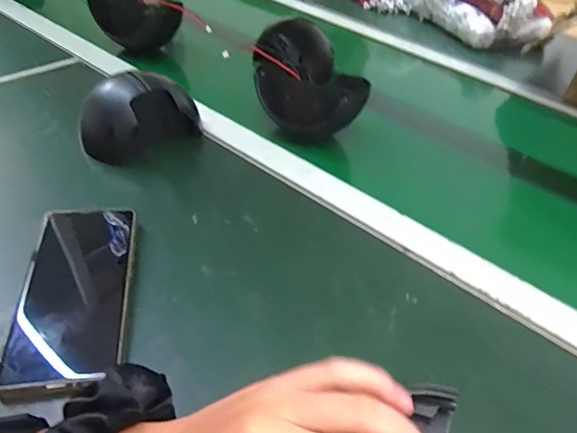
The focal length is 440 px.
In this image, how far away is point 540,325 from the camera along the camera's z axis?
0.35 m

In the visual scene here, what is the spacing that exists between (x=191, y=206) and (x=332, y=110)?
0.18 m

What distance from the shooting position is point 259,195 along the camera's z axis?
1.407 ft

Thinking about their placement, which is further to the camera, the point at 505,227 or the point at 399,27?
the point at 399,27

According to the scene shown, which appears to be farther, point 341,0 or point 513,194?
point 341,0

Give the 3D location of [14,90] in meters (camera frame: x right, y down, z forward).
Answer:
(-0.351, -0.160, 0.582)

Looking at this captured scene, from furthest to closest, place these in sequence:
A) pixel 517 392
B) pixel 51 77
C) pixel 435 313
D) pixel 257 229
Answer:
pixel 51 77
pixel 257 229
pixel 435 313
pixel 517 392

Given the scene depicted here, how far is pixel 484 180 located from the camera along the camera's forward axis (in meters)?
0.82

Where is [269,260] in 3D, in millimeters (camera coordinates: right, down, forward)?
(-17, 39, 387)

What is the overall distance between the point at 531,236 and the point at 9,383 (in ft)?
2.71

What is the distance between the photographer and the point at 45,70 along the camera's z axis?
58.6 centimetres

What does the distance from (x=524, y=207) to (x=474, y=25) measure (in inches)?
13.49

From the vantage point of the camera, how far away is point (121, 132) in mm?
458

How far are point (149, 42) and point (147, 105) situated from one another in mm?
244

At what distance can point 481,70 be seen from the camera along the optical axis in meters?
0.83

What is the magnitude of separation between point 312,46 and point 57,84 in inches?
14.05

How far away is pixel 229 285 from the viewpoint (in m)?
0.36

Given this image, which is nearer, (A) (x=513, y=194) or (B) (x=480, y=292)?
(B) (x=480, y=292)

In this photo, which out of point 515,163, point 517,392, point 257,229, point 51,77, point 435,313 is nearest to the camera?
point 517,392

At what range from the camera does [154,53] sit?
2.203 feet

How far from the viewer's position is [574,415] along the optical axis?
0.947 ft

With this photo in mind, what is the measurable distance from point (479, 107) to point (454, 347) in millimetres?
728

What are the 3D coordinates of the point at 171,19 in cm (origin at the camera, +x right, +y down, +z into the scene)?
(-16.4, -27.3, 63.7)
